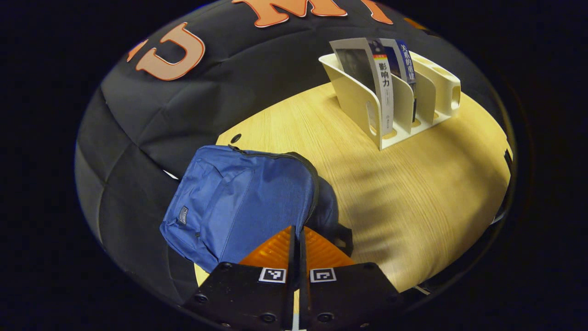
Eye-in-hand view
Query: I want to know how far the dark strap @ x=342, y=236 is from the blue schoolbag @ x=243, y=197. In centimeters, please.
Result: around 18.1 cm
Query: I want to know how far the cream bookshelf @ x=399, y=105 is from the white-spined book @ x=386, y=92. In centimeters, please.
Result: around 6.9 cm
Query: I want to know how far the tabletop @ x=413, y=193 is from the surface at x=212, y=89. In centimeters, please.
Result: around 74.5 cm
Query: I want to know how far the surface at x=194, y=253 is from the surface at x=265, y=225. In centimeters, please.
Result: around 19.4 cm
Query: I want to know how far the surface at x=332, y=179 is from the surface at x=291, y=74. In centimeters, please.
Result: around 52.5 cm
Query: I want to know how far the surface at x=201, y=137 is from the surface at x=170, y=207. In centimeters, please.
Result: around 50.8 cm
